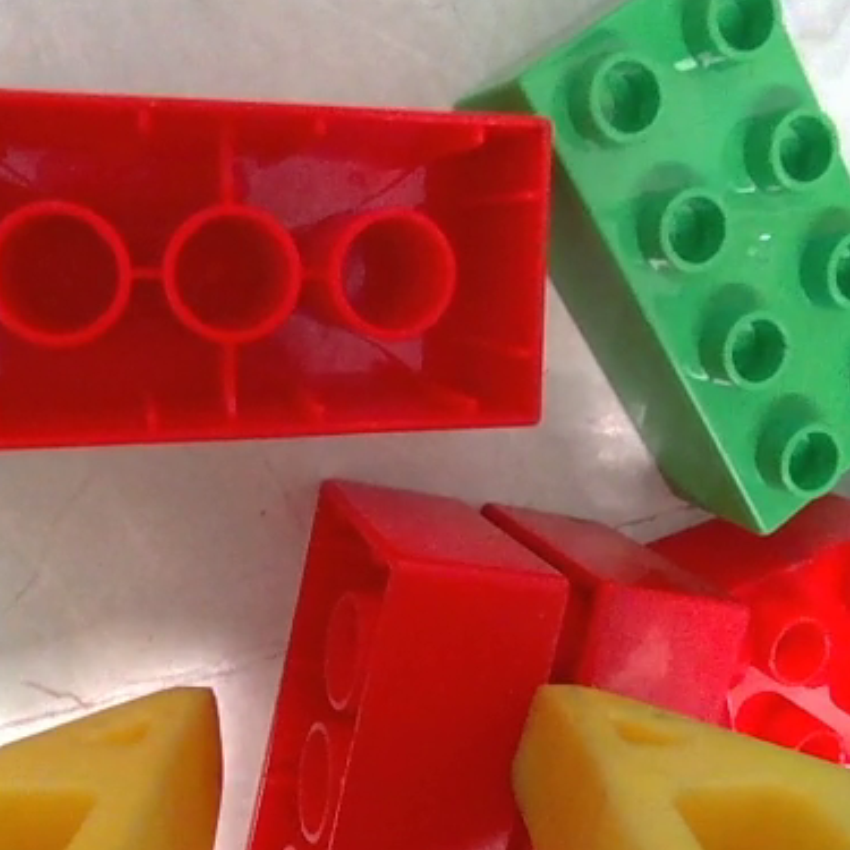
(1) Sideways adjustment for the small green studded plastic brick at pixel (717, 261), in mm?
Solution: For the fingers to line up with the small green studded plastic brick at pixel (717, 261), the hand should shift 37 mm to the right.
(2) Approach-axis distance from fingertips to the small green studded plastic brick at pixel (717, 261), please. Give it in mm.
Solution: Depth-wise, along the approach, the small green studded plastic brick at pixel (717, 261) lies in front of the fingers by 26 mm.
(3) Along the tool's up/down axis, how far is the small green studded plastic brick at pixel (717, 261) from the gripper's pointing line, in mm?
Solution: According to the wrist camera, the small green studded plastic brick at pixel (717, 261) sits relative to the claw's center line at 43 mm up.
